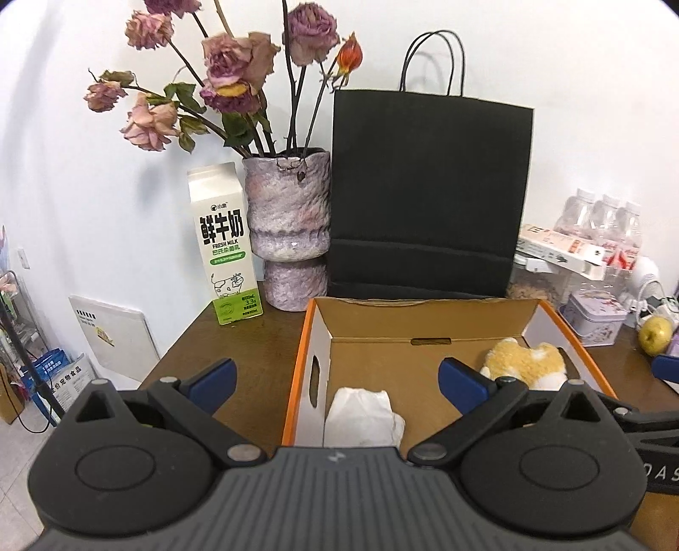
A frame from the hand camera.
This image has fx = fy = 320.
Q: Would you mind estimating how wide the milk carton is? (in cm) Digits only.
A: 7.0
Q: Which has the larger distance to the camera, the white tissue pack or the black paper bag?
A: black paper bag
